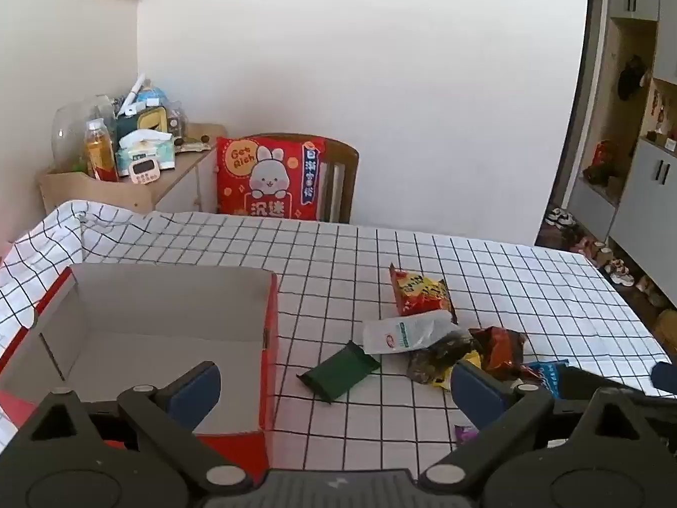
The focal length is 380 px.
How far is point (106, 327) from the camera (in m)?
0.440
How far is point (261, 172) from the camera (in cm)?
115.2
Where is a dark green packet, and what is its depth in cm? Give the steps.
Pixel: (350, 365)
Opposite edges: (330, 357), (351, 388)
Size in pixels = √((351 − 330)² + (388 − 357)²) = 37 px
Real size ≈ 4.5 cm
Depth = focal length × real size / size in pixels = 380 × 4.5 / 37 = 46.2 cm
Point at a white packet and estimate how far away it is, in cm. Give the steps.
Pixel: (416, 331)
Opposite edges: (363, 340), (455, 325)
Size in pixels = √((455 − 363)² + (340 − 325)²) = 93 px
Real size ≈ 11.6 cm
Depth = focal length × real size / size in pixels = 380 × 11.6 / 93 = 47.4 cm
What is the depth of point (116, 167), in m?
0.811
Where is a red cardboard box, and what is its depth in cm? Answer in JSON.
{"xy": [116, 327], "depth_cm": 44.1}
